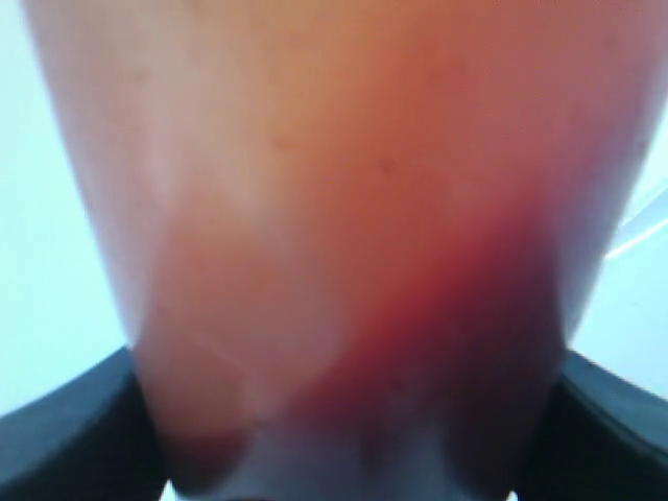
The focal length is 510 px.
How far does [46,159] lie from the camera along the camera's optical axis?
39.0cm

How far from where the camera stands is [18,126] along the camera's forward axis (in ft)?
1.234

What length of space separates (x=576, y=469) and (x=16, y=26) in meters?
0.409

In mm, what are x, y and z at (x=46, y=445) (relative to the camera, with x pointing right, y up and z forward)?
(-36, -27, 66)

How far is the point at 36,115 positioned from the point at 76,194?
0.211 feet

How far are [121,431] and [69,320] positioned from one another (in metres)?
0.415

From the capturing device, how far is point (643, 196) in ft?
0.913

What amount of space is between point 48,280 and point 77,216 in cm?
6.2

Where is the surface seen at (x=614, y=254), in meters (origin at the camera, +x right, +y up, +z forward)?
(0.143, -0.013, 0.262)

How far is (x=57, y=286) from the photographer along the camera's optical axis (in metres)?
0.430

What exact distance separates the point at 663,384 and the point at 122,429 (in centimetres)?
20.5

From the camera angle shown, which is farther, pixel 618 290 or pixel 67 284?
pixel 67 284

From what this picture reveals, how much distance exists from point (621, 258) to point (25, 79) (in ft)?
1.291

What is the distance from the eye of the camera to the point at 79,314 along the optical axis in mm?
444

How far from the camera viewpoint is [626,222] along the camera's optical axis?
270mm

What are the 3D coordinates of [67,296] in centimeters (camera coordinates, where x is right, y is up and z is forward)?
(-22.2, -5.8, 43.5)

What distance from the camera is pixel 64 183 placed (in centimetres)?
40.0

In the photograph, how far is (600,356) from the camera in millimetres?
226

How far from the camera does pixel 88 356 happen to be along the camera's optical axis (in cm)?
46.0
